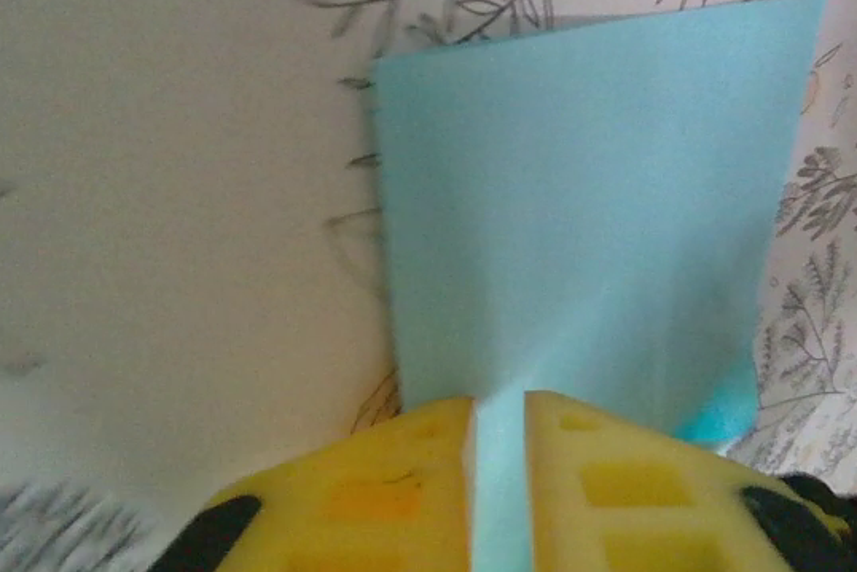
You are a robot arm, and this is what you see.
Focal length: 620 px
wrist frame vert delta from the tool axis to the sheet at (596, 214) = up: 25 mm
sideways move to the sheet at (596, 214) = right: 16 mm
